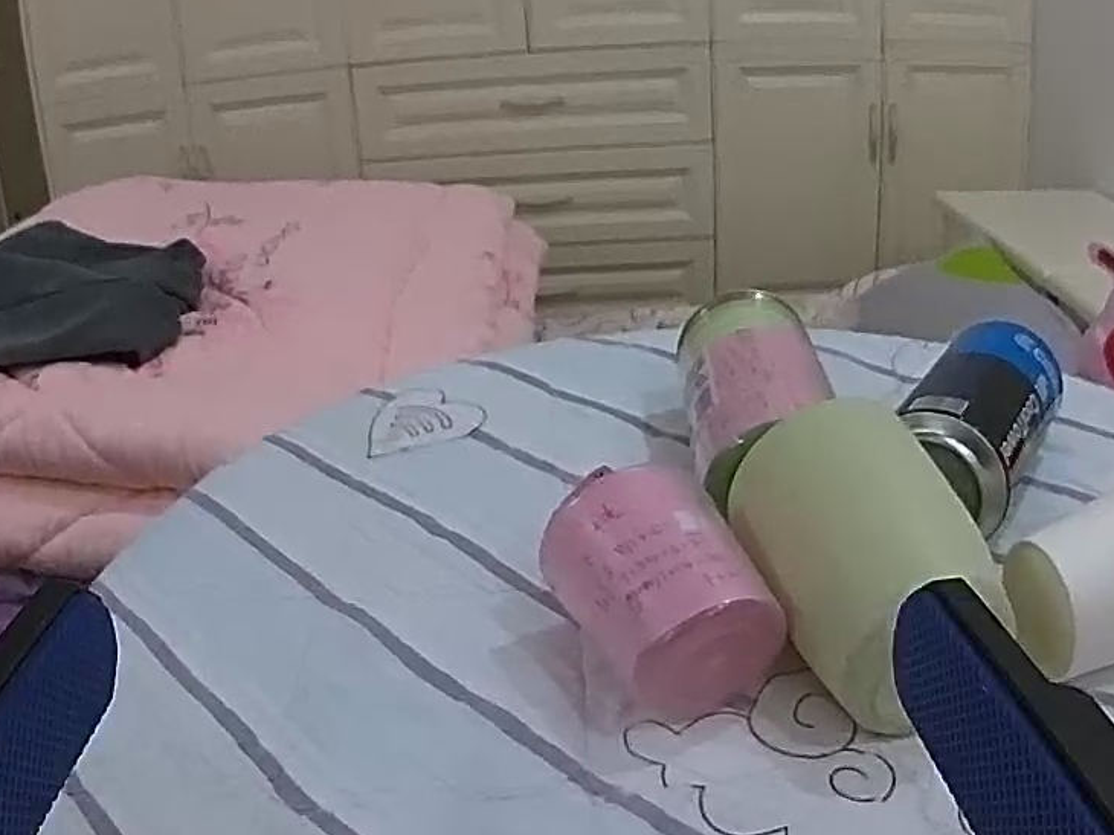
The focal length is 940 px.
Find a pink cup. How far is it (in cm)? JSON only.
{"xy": [641, 562], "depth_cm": 28.3}
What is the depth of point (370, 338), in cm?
106.5
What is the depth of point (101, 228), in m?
1.409
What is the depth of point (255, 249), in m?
1.296
